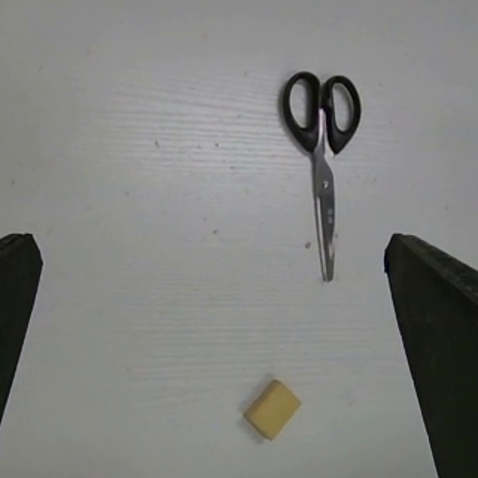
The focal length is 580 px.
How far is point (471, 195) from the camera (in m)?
0.481
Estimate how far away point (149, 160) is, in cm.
40.2
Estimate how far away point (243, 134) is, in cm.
42.8
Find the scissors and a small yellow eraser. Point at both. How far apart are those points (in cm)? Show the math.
Scissors: at (322, 128), depth ~ 44.4 cm
Small yellow eraser: at (271, 411), depth ~ 38.4 cm
Difference in the image plane ~ 19.7 cm
Depth difference = 44.4 - 38.4 = 6.0 cm
Total distance = sqrt(difference in the image plane**2 + depth difference**2) = sqrt(19.7**2 + 6.0**2) = 20.6 cm
